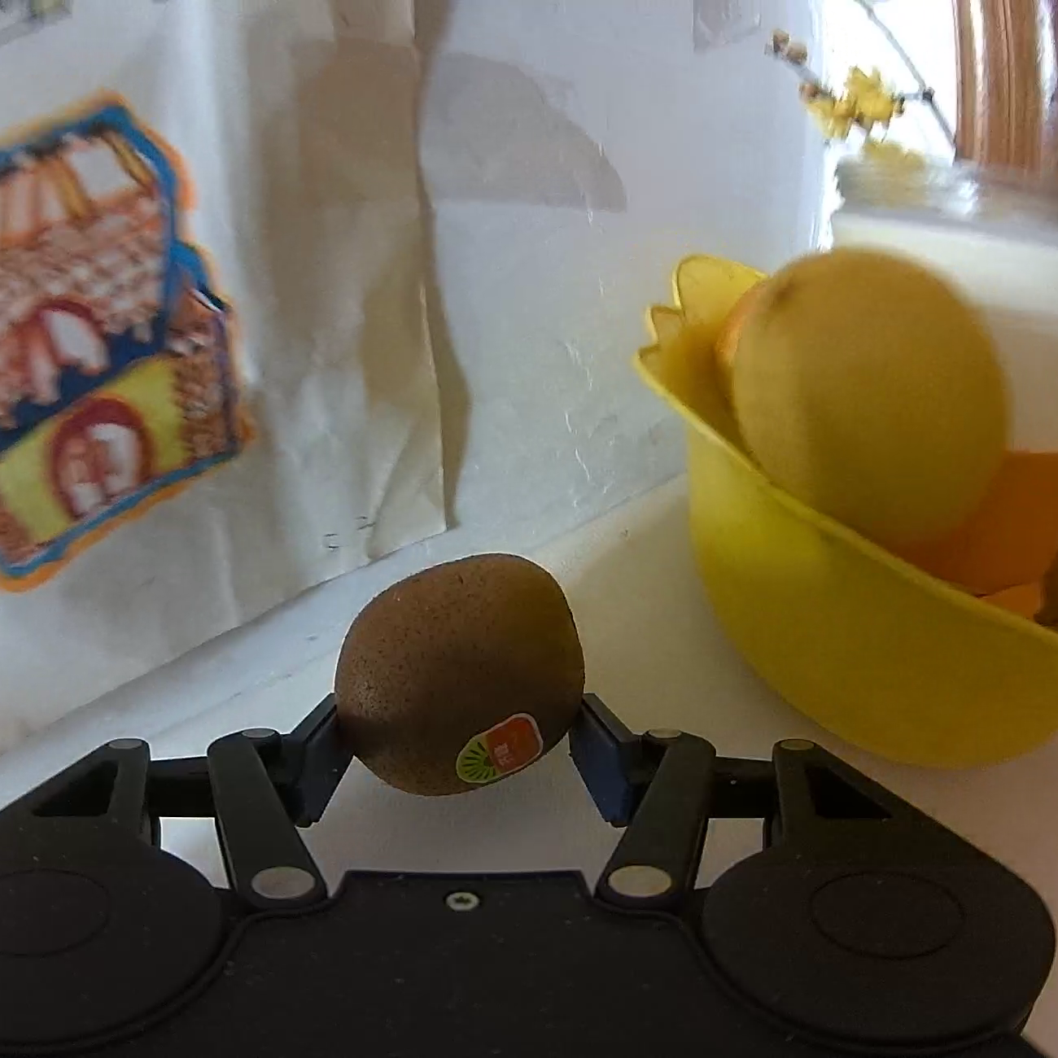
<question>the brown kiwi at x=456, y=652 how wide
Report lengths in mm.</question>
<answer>Somewhere near 53 millimeters.</answer>
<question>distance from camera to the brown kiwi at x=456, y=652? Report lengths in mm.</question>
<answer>The depth is 115 millimeters.</answer>
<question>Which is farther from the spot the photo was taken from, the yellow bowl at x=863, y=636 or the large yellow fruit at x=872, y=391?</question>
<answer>The yellow bowl is deeper.</answer>
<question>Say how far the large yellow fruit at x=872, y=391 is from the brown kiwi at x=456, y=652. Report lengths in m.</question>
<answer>Around 0.087 meters.</answer>
